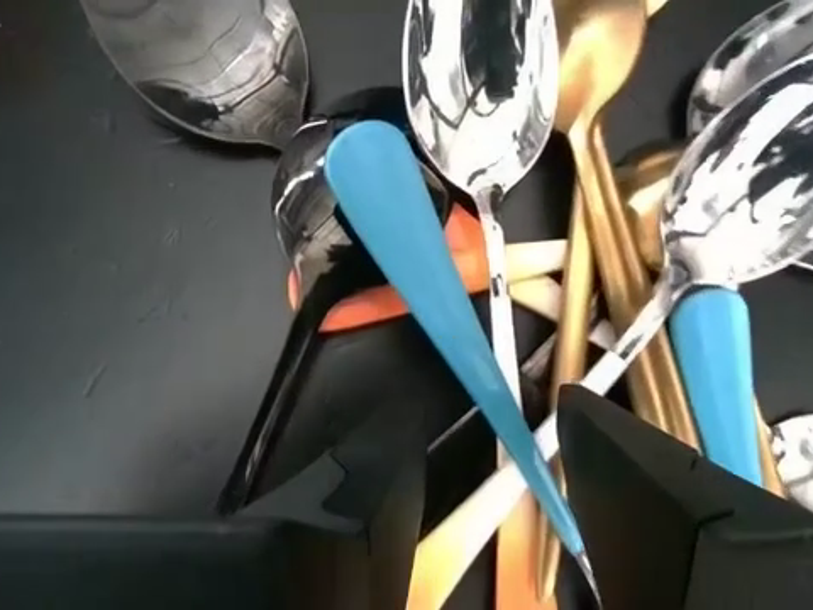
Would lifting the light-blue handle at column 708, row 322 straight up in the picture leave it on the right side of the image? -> yes
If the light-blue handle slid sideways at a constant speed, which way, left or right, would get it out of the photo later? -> left
